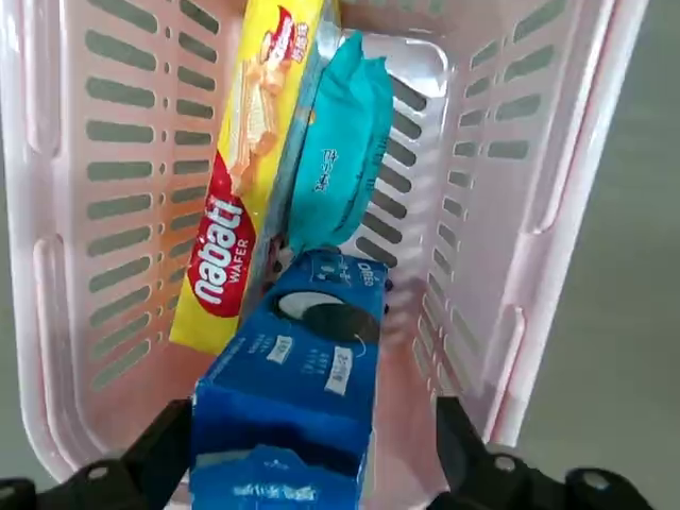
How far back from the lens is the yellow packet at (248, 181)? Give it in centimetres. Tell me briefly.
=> 19.4cm.
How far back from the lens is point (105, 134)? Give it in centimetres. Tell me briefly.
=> 17.3cm.
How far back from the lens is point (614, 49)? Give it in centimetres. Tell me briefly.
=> 12.1cm.
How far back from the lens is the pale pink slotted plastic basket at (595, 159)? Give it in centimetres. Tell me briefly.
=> 13.0cm.
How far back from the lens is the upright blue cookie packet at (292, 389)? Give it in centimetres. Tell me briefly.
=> 13.7cm.
